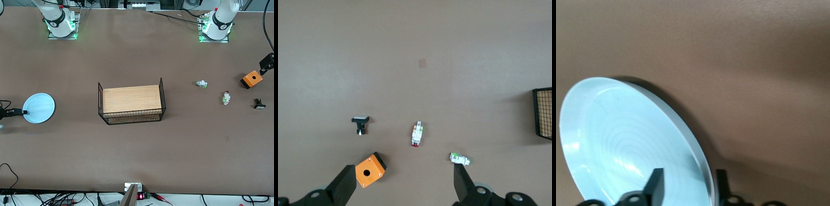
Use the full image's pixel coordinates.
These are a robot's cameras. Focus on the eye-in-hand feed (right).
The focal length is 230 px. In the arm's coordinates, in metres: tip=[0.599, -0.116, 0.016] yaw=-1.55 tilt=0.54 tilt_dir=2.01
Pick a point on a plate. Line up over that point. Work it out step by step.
Plate: pixel (628, 147)
Spot straight below the gripper: (701, 171)
Offset right in the picture ≈ -0.080 m
Offset up in the picture ≈ 0.000 m
Picture right, in the arm's axes = (cos(yaw), sin(yaw)) = (cos(-1.55), sin(-1.55)) = (0.021, -1.000)
Picture up, in the arm's axes = (-sin(yaw), cos(yaw)) = (1.000, 0.021)
Move = offset right × picture right + offset up × picture up = -0.080 × (0.021, -1.000) + 0.000 × (1.000, 0.021) = (-0.002, 0.080) m
New position = tip + move = (0.599, -0.116) + (-0.002, 0.080) = (0.597, -0.036) m
Distance to move = √((-0.002)² + 0.080²) = 0.080 m
Lined up before the move (within 0.02 m)? 0.080 ≥ 0.02, so no
